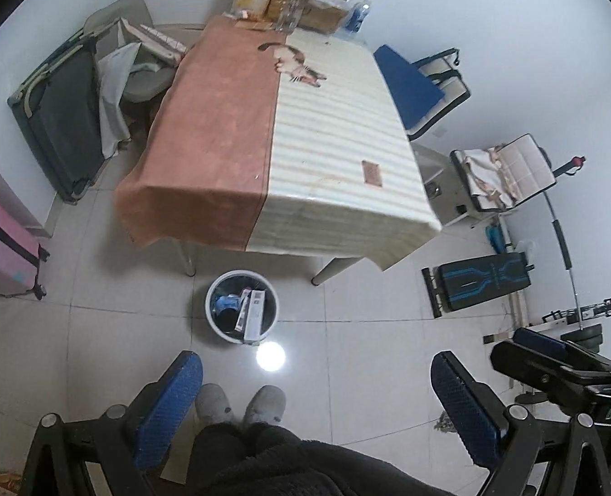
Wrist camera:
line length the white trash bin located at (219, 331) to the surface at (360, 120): 772 millimetres
